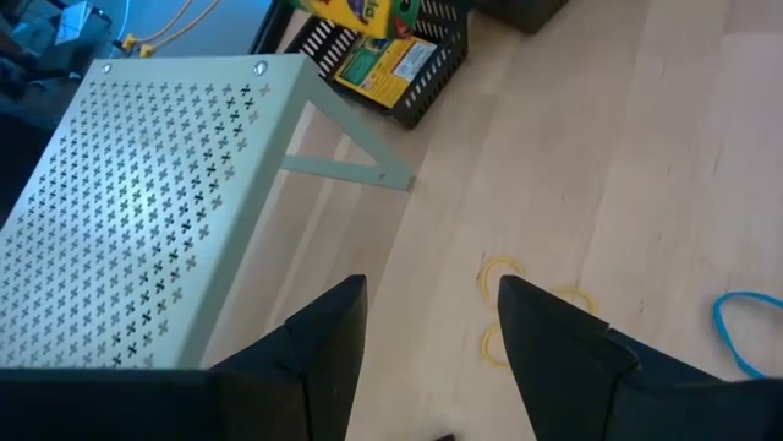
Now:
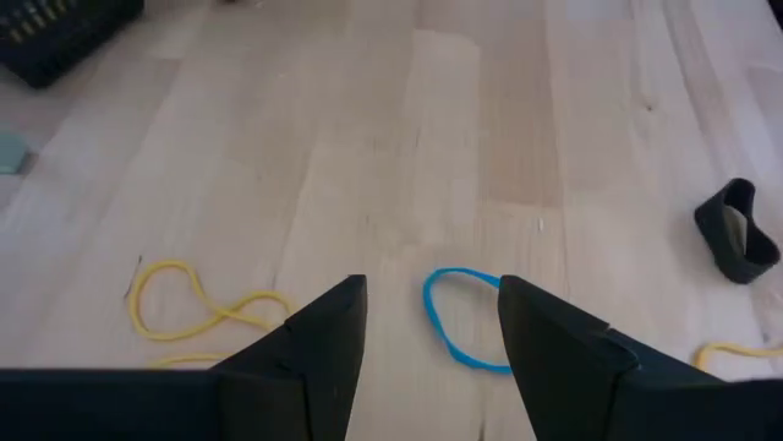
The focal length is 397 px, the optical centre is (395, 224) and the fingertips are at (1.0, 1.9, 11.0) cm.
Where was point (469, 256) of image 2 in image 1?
[765, 282]
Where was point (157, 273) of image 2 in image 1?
[495, 265]
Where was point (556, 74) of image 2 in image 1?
out of view
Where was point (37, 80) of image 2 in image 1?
[411, 125]
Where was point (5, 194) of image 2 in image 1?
[403, 204]
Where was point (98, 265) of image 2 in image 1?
[458, 255]
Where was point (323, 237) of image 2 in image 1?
[619, 250]
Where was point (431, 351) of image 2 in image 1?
[721, 361]
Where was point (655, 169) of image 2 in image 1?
out of view
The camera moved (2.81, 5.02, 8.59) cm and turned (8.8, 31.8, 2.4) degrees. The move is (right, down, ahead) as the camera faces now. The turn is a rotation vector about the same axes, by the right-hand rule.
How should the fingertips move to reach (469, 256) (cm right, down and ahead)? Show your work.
Match in image 1: (765, 282)
Lens distortion: small
Without the rotation = (765, 282) rotated by (-8.8, -31.8, -2.4) degrees = (480, 316)
Shift in y = 316 - 256 = 60 px
Pixels from centre = 316 - 224 = 92 px
Depth = (focal length * move down - pixels from centre * move ahead) / shift = (397 * 5.02 - 92 * 8.59) / 60 = (1992.94 - 790.28) / 60 = 1202.66 / 60 = 20.0 cm
Right of the camera = (x - centre x) * depth / focal length = (469 - 395) * 20.0 / 397 = 3.7 cm
Down from the camera = (y - centre y) * depth / focal length = (256 - 224) * 20.0 / 397 = 1.6 cm
From the fingertips = (right, down, depth) - fingertips = (3.7, 1.6, 20.0) - (1.0, 1.9, 11.0) = (2.7, -0.3, 9.0) cm
Between the fingers? no
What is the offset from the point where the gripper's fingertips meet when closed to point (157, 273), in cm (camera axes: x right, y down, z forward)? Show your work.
Match in image 1: (495, 265)
Lens distortion: small
Without the rotation = (495, 265) rotated by (-8.8, -31.8, -2.4) degrees = (271, 331)
Shift in x = 271 - 157 = 114 px
Pixels from centre = 271 - 395 = -124 px
Depth = (focal length * move right - pixels from centre * move ahead) / shift = (397 * 2.81 - (-124) * 8.59) / 114 = (1115.57 - (-1065.16)) / 114 = 2180.73 / 114 = 19.1 cm
Right of the camera = (x - centre x) * depth / focal length = (157 - 395) * 19.1 / 397 = -11.5 cm
Down from the camera = (y - centre y) * depth / focal length = (273 - 224) * 19.1 / 397 = 2.4 cm
From the fingertips = (right, down, depth) - fingertips = (-11.5, 2.4, 19.1) - (1.0, 1.9, 11.0) = (-12.5, 0.5, 8.1) cm
Between the fingers? no
